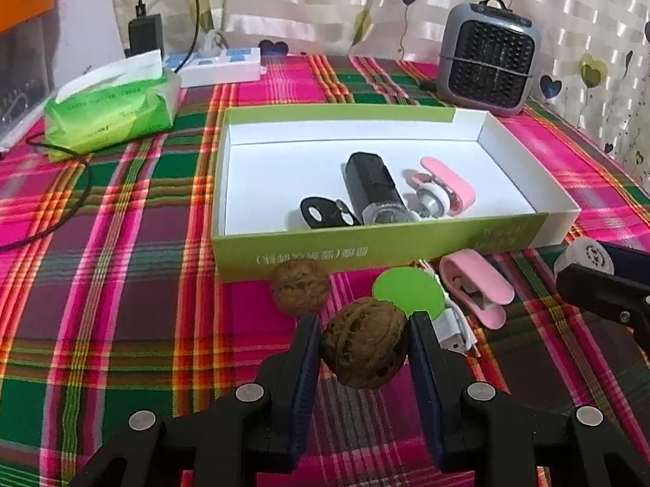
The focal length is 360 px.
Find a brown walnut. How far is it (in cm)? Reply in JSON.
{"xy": [364, 350], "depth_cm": 10.6}
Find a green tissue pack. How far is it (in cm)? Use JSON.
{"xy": [114, 110], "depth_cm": 26.0}
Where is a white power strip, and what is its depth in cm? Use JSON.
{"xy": [220, 64], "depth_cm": 38.2}
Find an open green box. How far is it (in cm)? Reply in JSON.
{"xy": [364, 251], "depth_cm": 19.3}
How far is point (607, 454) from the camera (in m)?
0.051
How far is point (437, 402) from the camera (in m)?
0.076
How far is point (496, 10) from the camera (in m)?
0.347
